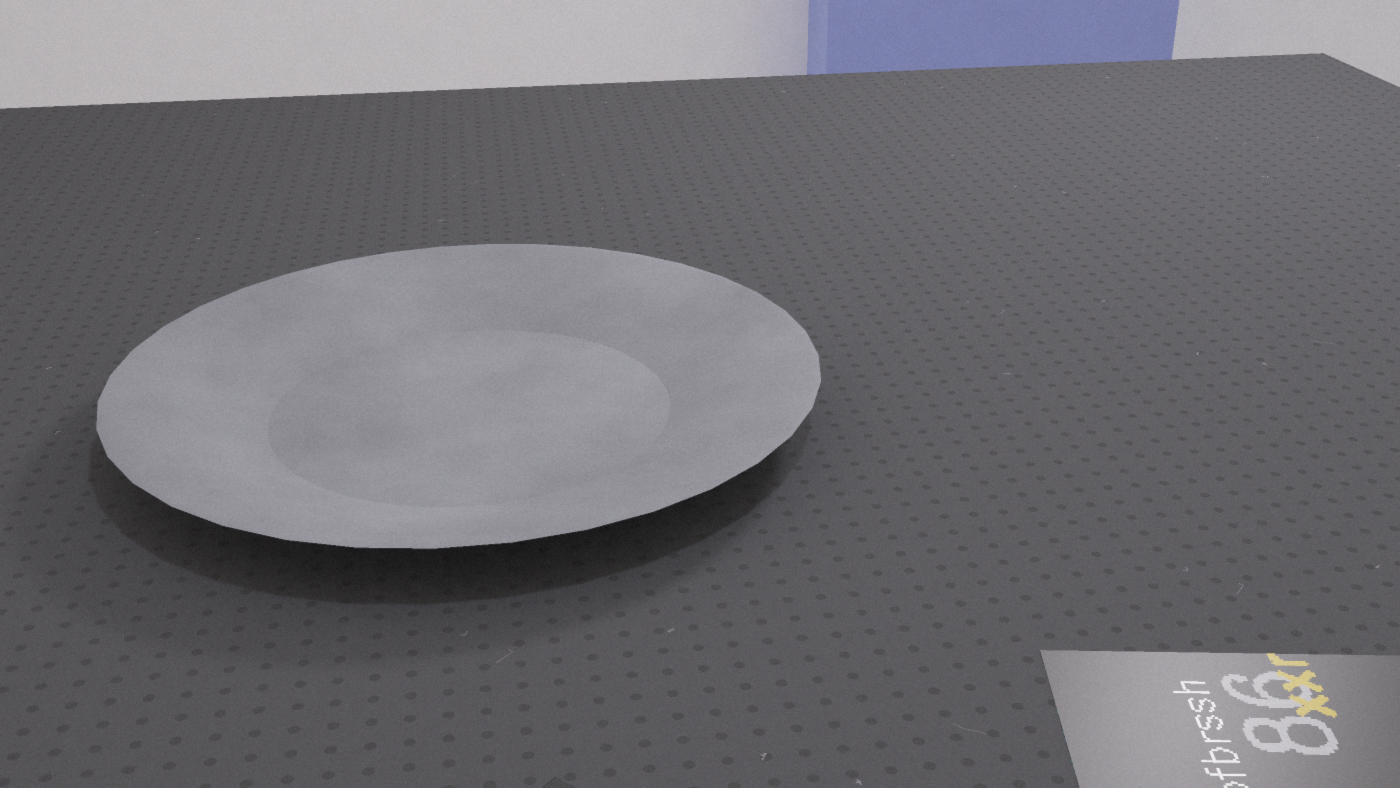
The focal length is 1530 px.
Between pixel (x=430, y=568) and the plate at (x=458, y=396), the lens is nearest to pixel (x=430, y=568).
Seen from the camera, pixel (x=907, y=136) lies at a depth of 75cm.
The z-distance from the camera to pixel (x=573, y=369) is 50cm.
